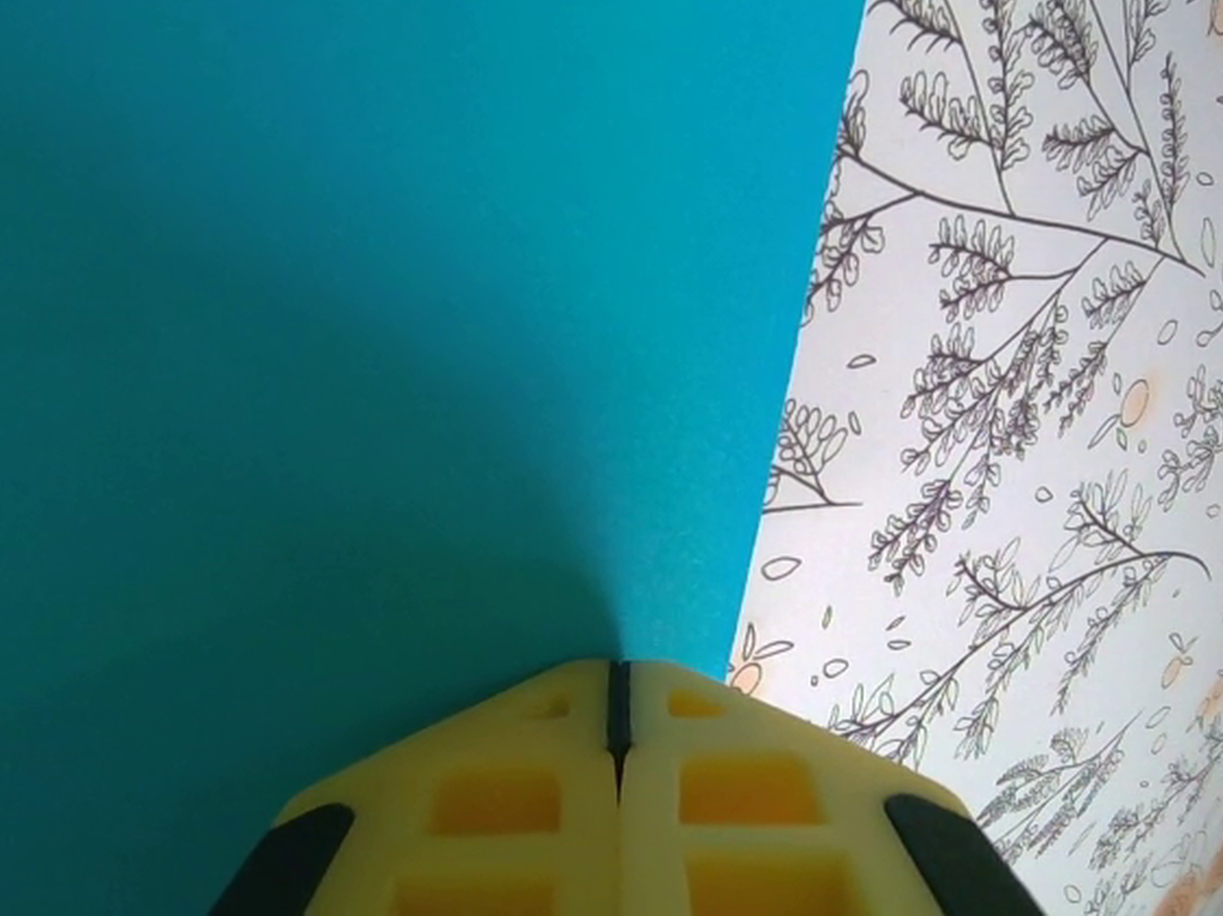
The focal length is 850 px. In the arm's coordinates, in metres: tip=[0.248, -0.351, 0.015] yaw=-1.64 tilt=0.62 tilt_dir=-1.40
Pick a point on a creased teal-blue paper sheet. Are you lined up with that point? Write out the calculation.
Creased teal-blue paper sheet: at (358, 217)
Going straight down, the gripper lands at: (610, 699)
Offset right in the image ≈ -0.023 m
Offset up in the image ≈ 0.056 m
Image right, in the arm's axes = (cos(yaw), sin(yaw)) = (cos(-1.64), sin(-1.64)) = (-0.069, -0.998)
Image up, in the arm's axes = (-sin(yaw), cos(yaw)) = (0.998, -0.069)
Move = offset right · image right + offset up · image up = -0.023 · (-0.069, -0.998) + 0.056 · (0.998, -0.069) = (0.057, 0.019) m
Target = tip + move = (0.248, -0.351) + (0.057, 0.019) = (0.305, -0.332) m
Distance to move = √(0.057² + 0.019²) = 0.060 m
Lined up (within 0.02 m)? 0.060 ≥ 0.02, so no
